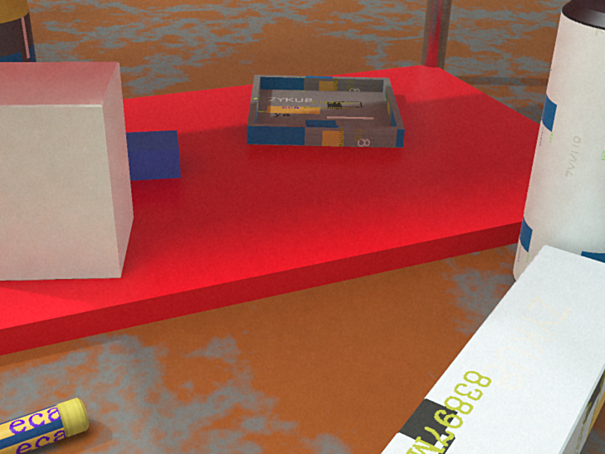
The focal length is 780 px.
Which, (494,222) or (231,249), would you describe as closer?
(231,249)

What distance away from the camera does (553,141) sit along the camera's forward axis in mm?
324

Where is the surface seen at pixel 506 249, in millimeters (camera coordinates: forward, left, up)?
(402, -105, -12)

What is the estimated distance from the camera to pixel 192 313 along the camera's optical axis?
347 mm

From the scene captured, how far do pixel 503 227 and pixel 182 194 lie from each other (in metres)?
0.169

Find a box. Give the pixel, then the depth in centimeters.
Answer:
[49,172], 31.9 centimeters

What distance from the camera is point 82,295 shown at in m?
0.335

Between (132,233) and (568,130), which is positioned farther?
(132,233)

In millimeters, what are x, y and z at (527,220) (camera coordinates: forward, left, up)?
(352, -101, 3)

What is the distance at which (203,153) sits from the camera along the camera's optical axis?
46.6 centimetres

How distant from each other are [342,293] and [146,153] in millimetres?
140

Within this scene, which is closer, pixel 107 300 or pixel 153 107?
pixel 107 300

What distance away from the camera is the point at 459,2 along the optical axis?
864 mm

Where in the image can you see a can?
(587, 139)

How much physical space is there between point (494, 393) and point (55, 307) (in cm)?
18.3

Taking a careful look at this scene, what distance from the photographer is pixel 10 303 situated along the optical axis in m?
0.329

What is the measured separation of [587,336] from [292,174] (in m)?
0.208

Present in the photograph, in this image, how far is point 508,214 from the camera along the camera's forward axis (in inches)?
16.08

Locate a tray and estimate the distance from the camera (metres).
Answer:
(324, 109), 0.526 metres

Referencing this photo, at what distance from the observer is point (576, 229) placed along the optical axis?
0.329 m
